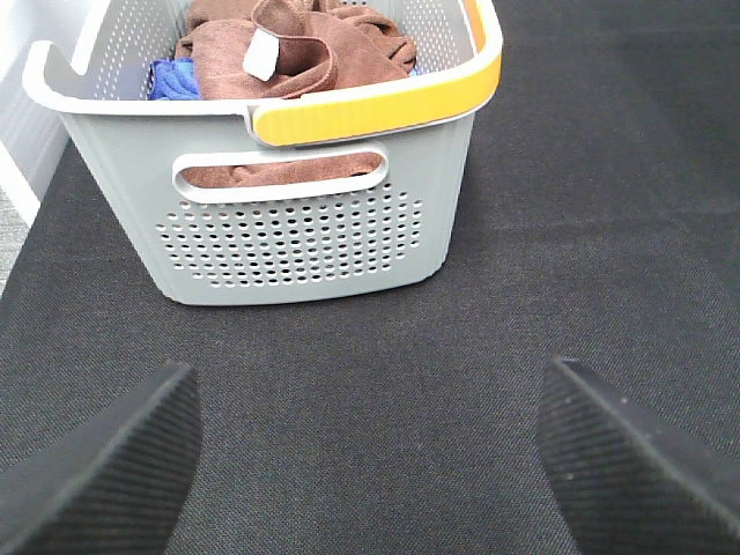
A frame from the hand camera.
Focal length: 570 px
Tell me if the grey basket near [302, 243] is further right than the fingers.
no
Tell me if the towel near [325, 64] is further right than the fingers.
no
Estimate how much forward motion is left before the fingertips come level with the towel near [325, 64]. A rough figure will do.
about 36 cm
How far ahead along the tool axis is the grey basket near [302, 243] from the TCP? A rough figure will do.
about 25 cm
